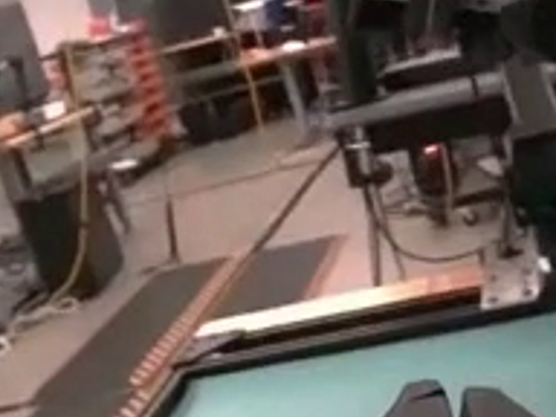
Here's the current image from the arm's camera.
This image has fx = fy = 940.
I want to know how far the surface at <418, 363> is from the camera.
A. 78.3 centimetres
B. 150.6 centimetres
Answer:
A. 78.3 centimetres
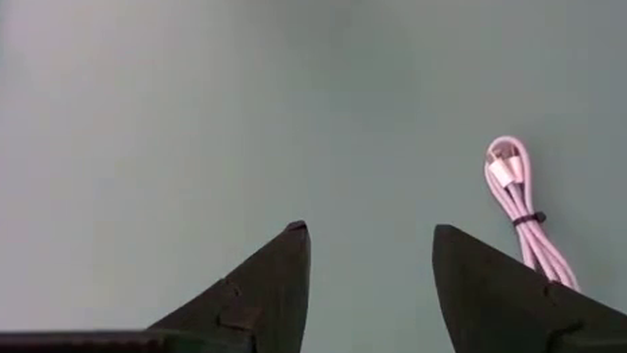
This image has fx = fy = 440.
I want to know how far the surface at <53, 276> is from the camera.
A. 38.6 centimetres
B. 103.7 centimetres
C. 23.6 centimetres
D. 63.3 centimetres
Answer:
A. 38.6 centimetres
